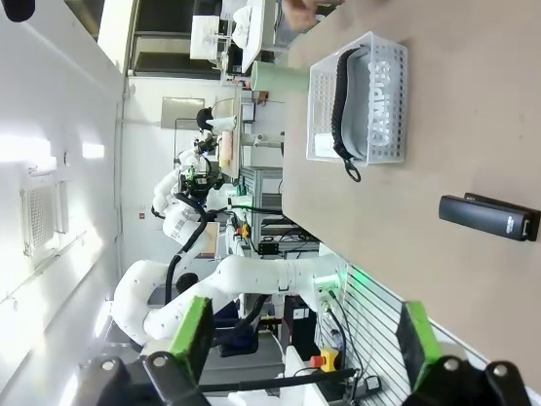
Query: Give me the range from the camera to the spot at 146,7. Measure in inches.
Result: roughly 166.4 inches
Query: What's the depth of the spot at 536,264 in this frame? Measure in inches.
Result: roughly 11.8 inches
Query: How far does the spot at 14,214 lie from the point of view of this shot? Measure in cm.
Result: roughly 241.5 centimeters
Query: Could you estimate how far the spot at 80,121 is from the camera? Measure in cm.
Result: roughly 378.4 centimeters
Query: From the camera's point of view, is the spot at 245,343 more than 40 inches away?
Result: yes
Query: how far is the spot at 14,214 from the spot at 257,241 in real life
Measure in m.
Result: roughly 2.119 meters
